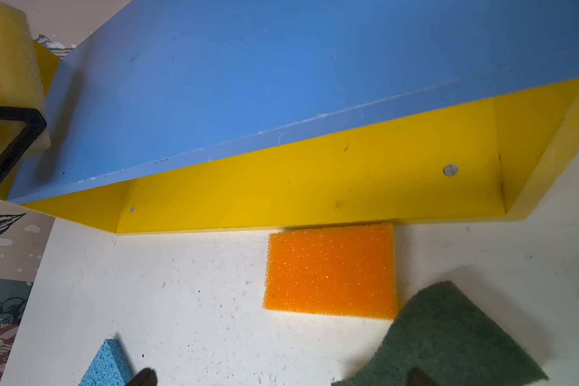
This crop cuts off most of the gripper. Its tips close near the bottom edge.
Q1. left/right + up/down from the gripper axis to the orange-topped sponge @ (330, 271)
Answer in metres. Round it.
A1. right 0.04 metres and down 0.04 metres

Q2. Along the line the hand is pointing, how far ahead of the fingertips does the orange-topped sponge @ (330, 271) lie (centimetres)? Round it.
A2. 12 centimetres

